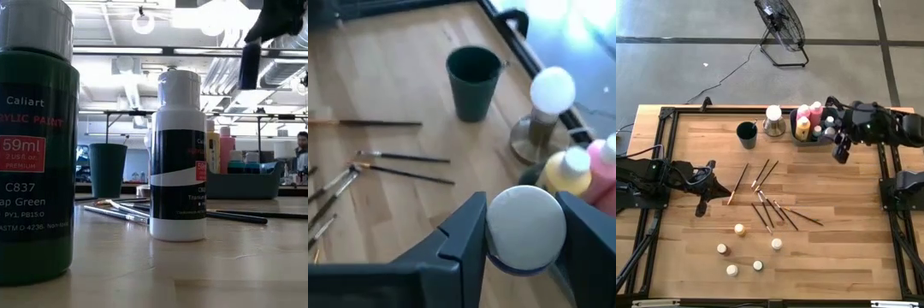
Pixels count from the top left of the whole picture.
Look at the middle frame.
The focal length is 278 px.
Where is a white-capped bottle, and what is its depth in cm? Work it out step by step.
Position in the image: (525, 224)
Opposite edges: (526, 185), (526, 276)
Span in the image = 276 − 185 = 91 px
True span ≈ 2.9 cm
Depth = focal length × true span ÷ span in the image = 278 × 2.9 ÷ 91 = 8.9 cm
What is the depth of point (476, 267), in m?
0.076
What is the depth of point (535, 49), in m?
1.901
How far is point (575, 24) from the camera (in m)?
2.110
